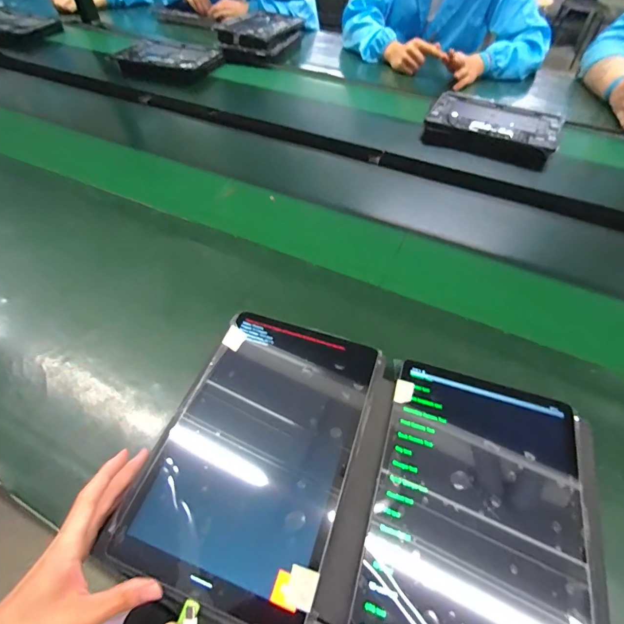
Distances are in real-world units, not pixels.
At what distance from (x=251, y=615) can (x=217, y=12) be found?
1452 millimetres

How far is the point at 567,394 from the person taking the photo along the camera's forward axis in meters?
0.40

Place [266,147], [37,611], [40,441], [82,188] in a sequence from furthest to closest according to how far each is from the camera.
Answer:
[266,147], [82,188], [40,441], [37,611]

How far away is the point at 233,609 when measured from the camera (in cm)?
26.7

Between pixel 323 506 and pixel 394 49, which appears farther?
pixel 394 49

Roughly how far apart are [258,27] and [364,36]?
29.6 cm

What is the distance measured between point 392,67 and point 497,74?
0.889 ft

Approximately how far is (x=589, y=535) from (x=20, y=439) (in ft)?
1.75

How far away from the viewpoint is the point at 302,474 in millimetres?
323

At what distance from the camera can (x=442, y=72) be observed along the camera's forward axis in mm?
964

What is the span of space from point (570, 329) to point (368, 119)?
0.74m

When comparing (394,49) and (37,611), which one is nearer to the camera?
(37,611)

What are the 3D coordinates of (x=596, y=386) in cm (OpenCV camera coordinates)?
(31.2, 8.2, 39.9)

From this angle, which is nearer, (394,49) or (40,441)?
(40,441)

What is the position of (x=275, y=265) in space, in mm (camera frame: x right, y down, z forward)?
(-53, -65, 511)

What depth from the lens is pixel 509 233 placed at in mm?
639

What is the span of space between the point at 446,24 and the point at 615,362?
108.3 centimetres

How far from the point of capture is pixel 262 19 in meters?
1.02

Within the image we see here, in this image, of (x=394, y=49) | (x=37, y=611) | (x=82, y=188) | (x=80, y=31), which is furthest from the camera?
(x=80, y=31)

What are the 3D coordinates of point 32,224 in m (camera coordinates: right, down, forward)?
(-0.478, -0.149, 0.612)

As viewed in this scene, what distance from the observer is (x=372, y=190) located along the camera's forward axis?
0.73 m

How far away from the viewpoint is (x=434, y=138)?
2.471 feet

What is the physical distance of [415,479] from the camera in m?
0.32
